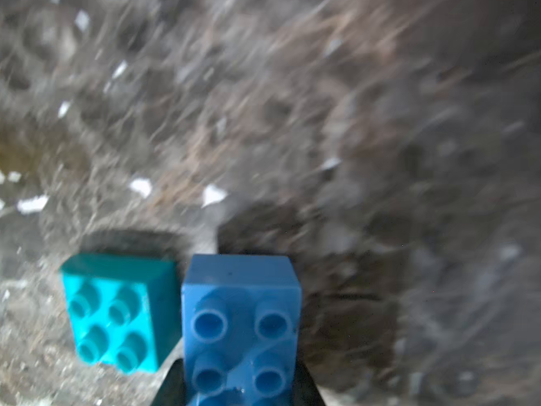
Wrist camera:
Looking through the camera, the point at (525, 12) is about 0.07 m away.
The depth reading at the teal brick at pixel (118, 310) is 0.08 m.
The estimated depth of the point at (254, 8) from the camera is 0.08 m.
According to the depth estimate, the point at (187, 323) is 0.07 m from the camera.
